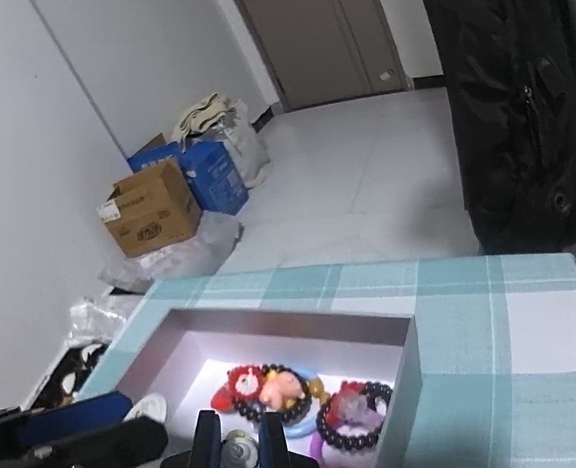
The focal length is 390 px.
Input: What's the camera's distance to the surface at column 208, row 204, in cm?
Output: 138.2
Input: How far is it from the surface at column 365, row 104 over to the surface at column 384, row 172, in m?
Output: 0.977
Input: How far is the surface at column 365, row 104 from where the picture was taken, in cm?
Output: 224.1
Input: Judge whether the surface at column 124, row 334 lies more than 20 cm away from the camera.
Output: yes
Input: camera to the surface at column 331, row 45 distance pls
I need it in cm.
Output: 225.9
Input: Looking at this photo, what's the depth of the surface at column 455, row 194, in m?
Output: 1.188
